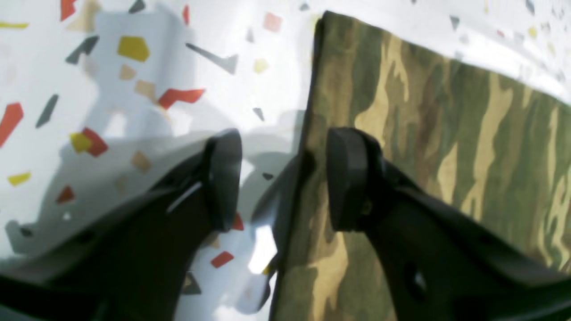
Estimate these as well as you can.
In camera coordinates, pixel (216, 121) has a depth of 12.6 centimetres.
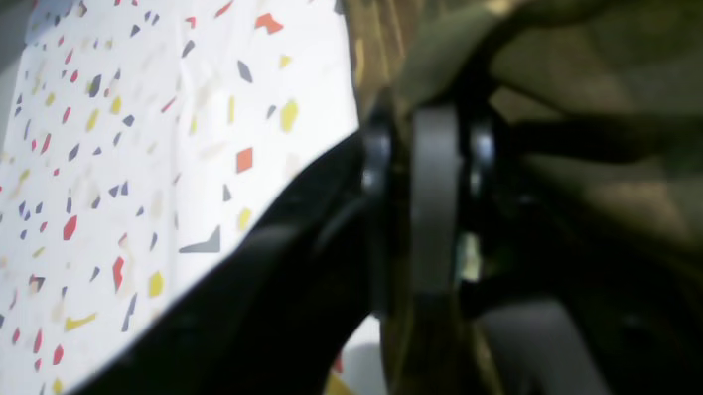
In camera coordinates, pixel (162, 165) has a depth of 24.6 centimetres.
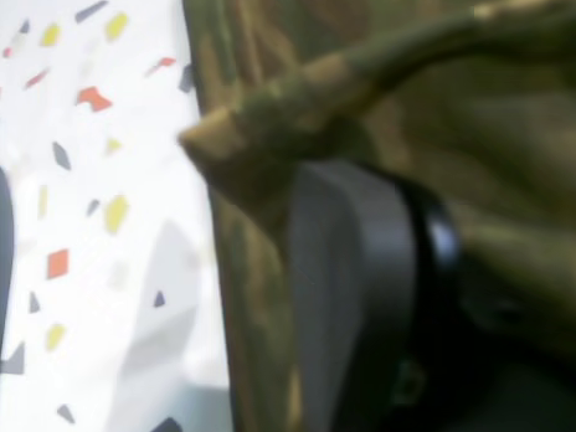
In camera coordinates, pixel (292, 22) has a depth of 17.5 centimetres.
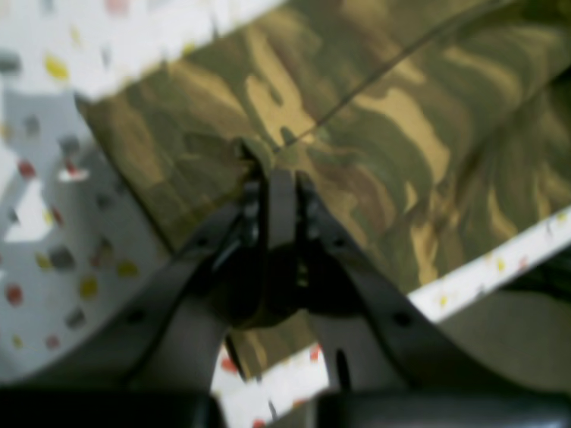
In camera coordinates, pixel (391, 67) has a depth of 19.7 centimetres.
